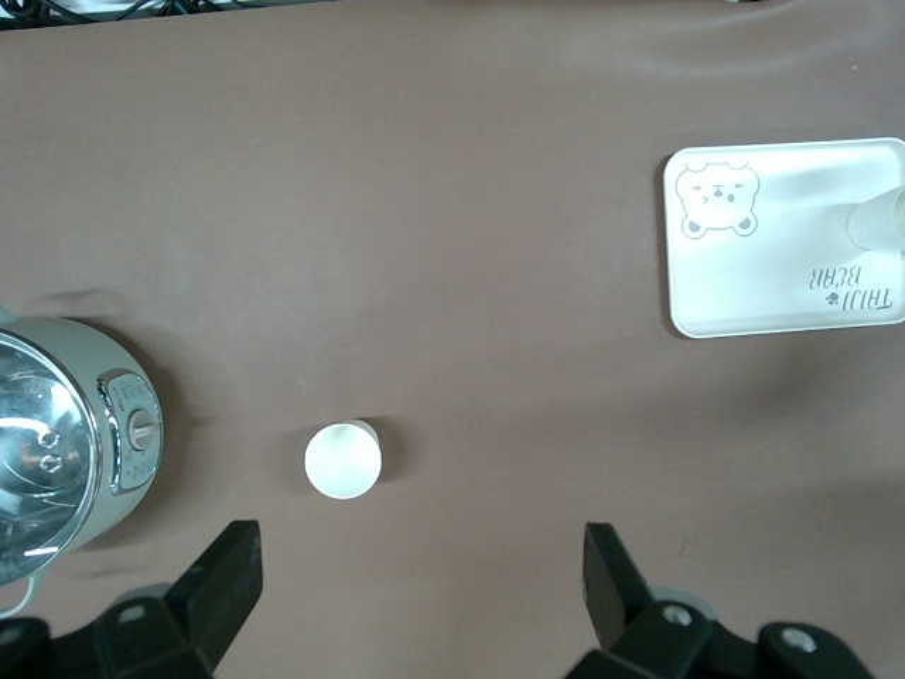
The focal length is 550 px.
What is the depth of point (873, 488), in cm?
67.2
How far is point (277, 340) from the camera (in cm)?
62.5
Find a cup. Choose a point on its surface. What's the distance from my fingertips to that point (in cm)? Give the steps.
Where the fingertips would meet: at (422, 553), depth ≈ 16.4 cm
Cup: at (878, 219), depth ≈ 62.2 cm
Forward = object depth - fingertip depth = 62.2 - 16.4 = 45.8 cm
Right of the fingertips ≈ 49.4 cm
Down from the fingertips ≈ -20.6 cm
Distance = √(forward² + right² + down²) = √(45.8² + 49.4² + (-20.6)²) = 70.4 cm
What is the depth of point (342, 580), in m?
0.64
